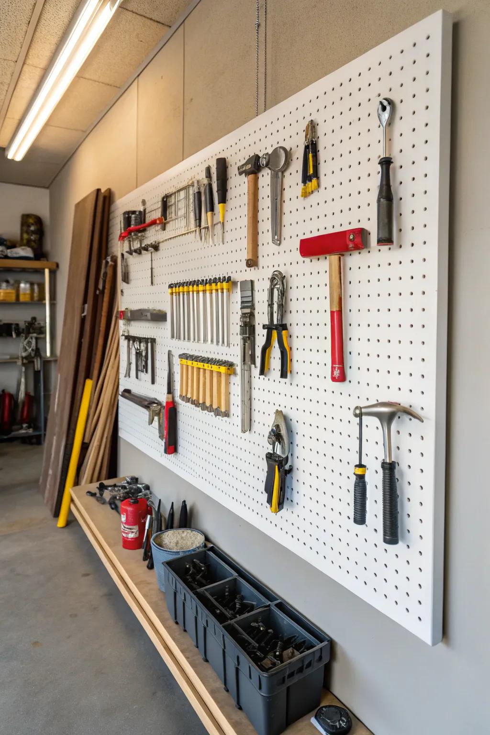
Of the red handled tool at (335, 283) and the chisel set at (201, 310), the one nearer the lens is the red handled tool.
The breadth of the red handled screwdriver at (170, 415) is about 0.1 feet.
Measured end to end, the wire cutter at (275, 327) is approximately 0.8 feet.
